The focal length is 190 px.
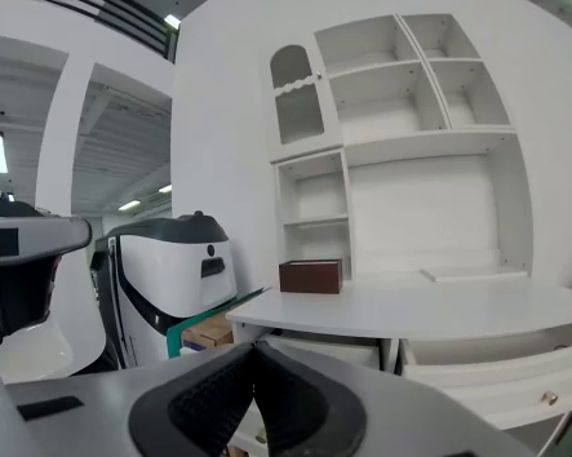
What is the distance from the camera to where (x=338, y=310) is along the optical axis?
17.31 inches

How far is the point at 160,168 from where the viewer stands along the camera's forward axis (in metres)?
3.283

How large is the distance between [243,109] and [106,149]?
266.4 centimetres

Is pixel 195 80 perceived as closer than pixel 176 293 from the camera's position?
No

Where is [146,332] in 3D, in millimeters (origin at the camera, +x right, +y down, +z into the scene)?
(-509, 384, 548)

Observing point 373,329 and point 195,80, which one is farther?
point 195,80

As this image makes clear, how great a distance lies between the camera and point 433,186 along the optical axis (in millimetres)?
783

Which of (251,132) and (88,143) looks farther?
(88,143)

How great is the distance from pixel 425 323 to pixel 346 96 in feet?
3.070

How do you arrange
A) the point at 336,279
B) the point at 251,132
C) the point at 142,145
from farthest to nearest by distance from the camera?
1. the point at 142,145
2. the point at 251,132
3. the point at 336,279

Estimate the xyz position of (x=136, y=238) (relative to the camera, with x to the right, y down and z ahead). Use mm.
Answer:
(-555, 28, 597)

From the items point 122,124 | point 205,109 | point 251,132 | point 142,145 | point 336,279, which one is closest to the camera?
point 336,279

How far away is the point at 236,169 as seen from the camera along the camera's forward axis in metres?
1.130

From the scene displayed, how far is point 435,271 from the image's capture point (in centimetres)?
67.1

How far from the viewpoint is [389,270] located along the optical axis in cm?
84.1

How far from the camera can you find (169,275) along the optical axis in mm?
604

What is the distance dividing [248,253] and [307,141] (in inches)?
26.80

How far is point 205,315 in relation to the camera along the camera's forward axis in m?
0.591

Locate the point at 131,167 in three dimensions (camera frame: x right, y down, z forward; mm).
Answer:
(-2850, -1228, 2915)

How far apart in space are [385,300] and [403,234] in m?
0.465

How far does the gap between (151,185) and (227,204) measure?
12.205 ft

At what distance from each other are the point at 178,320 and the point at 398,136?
1.021 metres

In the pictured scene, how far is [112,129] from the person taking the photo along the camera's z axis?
1.804 m
